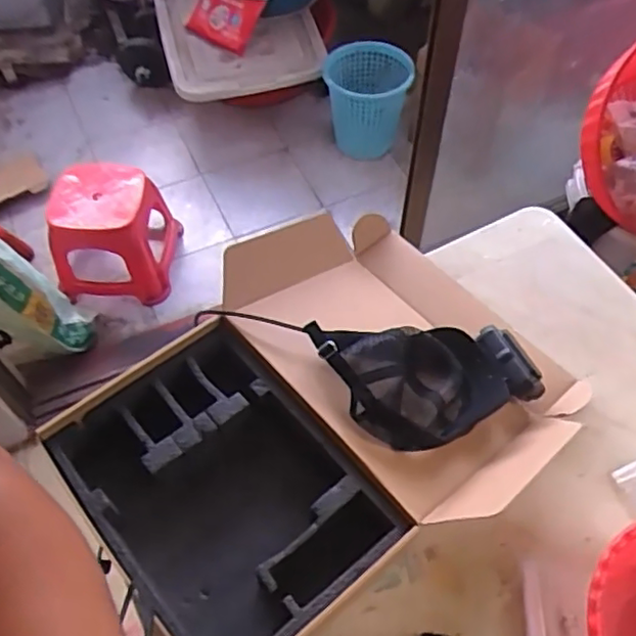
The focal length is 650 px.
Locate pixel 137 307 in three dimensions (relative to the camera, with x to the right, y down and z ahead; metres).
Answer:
(-0.471, -0.028, 1.685)

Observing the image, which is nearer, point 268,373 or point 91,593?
point 91,593

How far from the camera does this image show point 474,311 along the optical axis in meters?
0.91

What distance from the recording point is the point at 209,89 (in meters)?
1.79

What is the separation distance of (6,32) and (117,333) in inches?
37.75

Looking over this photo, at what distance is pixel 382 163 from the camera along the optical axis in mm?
1919

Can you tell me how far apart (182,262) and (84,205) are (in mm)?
323

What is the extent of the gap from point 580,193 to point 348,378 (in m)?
1.05

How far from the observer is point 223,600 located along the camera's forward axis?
699 millimetres

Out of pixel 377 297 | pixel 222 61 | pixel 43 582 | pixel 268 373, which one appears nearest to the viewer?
pixel 43 582

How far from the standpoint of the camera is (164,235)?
5.902ft

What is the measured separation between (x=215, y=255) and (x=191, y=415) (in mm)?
1065

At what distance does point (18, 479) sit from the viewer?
357 millimetres

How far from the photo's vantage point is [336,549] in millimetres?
700

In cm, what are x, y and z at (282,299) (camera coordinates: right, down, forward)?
(-4.8, -2.6, 88.8)

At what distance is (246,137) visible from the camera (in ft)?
6.42

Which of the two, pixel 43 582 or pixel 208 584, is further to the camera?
pixel 208 584

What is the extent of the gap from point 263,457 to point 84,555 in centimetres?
42.5

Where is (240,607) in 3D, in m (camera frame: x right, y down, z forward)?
(-0.083, 0.311, 0.694)

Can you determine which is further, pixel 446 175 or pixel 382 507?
pixel 446 175

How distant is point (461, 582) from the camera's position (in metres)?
0.74

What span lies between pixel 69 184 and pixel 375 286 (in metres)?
0.96

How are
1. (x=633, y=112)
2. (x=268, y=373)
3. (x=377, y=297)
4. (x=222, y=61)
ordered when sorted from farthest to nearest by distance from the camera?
(x=222, y=61) > (x=633, y=112) > (x=377, y=297) > (x=268, y=373)
